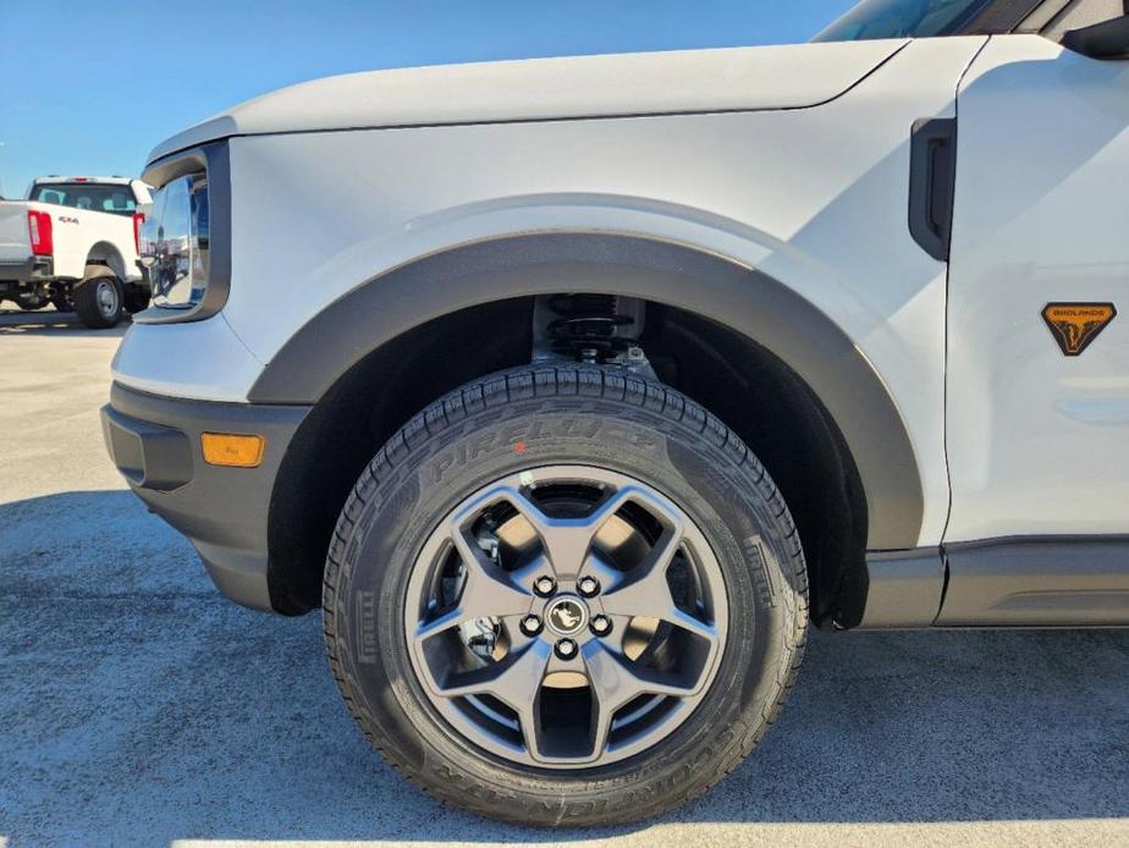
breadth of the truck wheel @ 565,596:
73.2 centimetres
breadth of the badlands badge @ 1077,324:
9.4 centimetres
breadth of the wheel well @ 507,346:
91.9 centimetres
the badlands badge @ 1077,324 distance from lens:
135.4 centimetres
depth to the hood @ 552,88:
141.5 centimetres
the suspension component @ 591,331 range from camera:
159.5 centimetres
